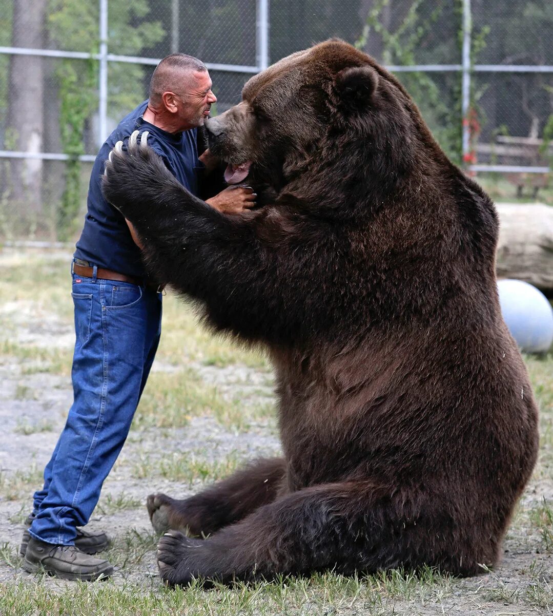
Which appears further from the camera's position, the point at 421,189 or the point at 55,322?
the point at 55,322

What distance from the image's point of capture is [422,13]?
99.8 ft

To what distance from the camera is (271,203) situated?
25.1 feet

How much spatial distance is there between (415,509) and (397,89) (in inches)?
75.9

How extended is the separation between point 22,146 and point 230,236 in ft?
75.7

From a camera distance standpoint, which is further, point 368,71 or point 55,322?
point 55,322

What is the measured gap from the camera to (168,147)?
7.70 m

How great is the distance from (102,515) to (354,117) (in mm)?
3143

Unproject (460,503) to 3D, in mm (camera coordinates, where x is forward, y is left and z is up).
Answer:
(7078, -772, -820)

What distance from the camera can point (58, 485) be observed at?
750 centimetres

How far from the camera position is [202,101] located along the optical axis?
7.59 m

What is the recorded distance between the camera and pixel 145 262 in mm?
7355

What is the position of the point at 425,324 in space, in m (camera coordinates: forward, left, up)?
(7.25, -0.64, -0.07)

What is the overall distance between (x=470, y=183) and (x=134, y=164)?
5.01 ft

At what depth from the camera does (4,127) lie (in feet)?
96.6

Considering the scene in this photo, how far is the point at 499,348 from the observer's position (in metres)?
7.42

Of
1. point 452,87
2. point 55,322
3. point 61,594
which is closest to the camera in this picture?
point 61,594

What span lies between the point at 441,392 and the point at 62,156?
22.7 m

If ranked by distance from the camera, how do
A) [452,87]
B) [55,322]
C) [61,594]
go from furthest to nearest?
1. [452,87]
2. [55,322]
3. [61,594]

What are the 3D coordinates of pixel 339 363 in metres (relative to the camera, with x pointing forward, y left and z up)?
(7.37, -0.27, -0.24)

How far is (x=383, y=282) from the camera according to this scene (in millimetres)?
7184

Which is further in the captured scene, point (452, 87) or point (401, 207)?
point (452, 87)

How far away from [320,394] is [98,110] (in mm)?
22402
